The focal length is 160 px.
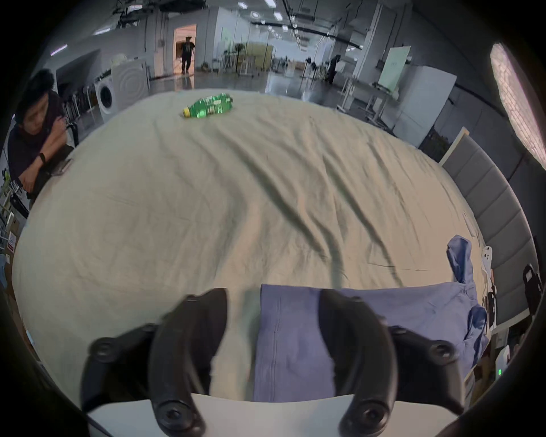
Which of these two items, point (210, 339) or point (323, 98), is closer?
point (210, 339)

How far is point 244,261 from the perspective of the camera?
17.4 centimetres

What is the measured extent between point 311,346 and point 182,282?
0.15 metres

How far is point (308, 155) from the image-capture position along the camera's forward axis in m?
0.32

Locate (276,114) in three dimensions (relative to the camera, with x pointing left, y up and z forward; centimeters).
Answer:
(-1.2, 33.1, 44.6)

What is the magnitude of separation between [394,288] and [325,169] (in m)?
0.24

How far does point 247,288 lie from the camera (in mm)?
158

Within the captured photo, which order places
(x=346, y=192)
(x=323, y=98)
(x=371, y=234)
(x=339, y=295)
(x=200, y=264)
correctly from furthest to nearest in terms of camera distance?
(x=323, y=98) > (x=346, y=192) > (x=371, y=234) > (x=200, y=264) > (x=339, y=295)

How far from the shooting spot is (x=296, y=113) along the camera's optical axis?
486 mm

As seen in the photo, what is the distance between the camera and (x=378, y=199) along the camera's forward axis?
0.28 metres

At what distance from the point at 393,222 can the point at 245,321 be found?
29.6 centimetres

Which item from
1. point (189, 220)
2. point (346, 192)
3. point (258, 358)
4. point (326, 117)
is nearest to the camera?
point (258, 358)

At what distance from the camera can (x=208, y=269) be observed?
0.16 meters

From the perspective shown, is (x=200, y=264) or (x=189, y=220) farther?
(x=189, y=220)

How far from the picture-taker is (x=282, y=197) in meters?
0.24

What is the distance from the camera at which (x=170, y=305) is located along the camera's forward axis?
0.13m

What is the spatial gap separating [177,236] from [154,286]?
0.217 feet

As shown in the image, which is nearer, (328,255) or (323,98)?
(328,255)

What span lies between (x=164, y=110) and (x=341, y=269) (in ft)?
2.28

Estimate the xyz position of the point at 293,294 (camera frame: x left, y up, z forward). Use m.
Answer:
(-0.022, -0.081, 0.161)

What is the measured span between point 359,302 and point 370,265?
0.15 m

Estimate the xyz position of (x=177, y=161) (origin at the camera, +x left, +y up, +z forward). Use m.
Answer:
(0.177, 0.107, 0.253)

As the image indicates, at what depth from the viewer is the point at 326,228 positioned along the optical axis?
0.710 ft
